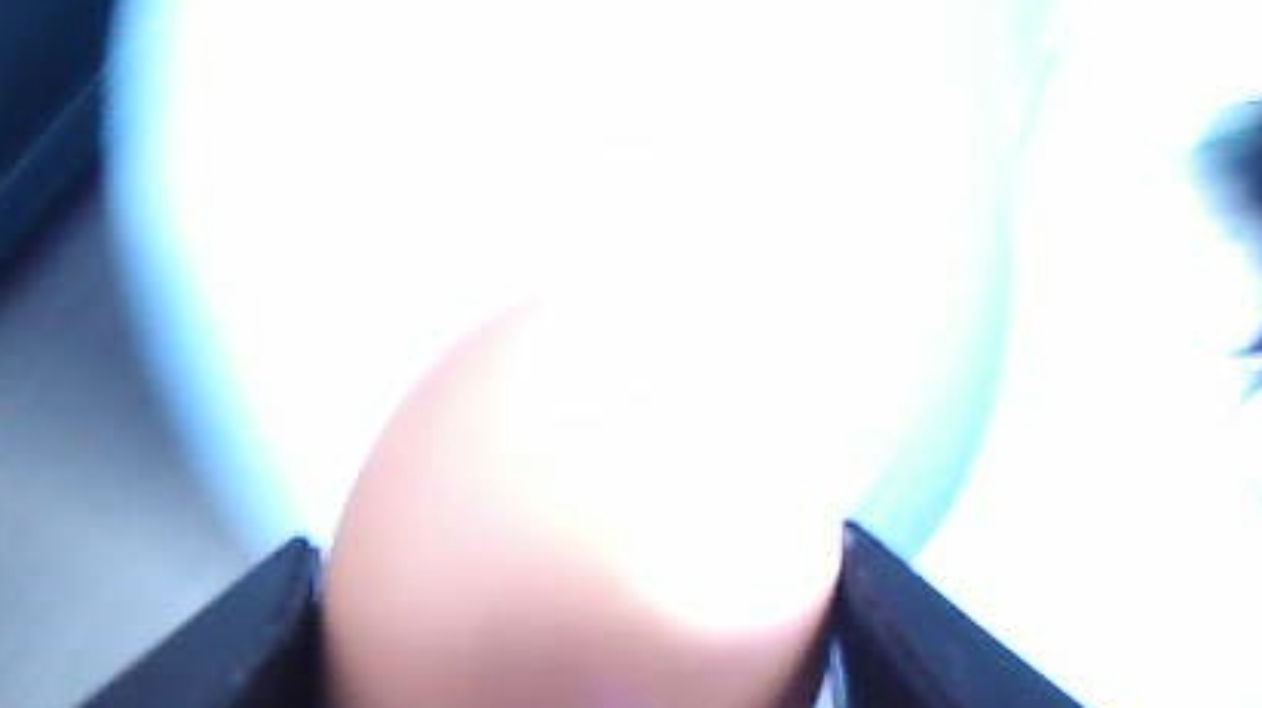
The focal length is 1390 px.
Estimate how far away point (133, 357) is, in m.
0.29
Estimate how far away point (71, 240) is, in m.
0.30
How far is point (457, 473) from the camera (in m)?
0.11
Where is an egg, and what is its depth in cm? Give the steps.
Position in the image: (577, 586)
Endpoints: (325, 603), (819, 677)
Size in the image = √((819 − 325)² + (677 − 603)²) = 500 px
Real size ≈ 4.0 cm
Distance = focal length × real size ÷ size in the image = 1390 × 4.0 ÷ 500 = 11.1 cm
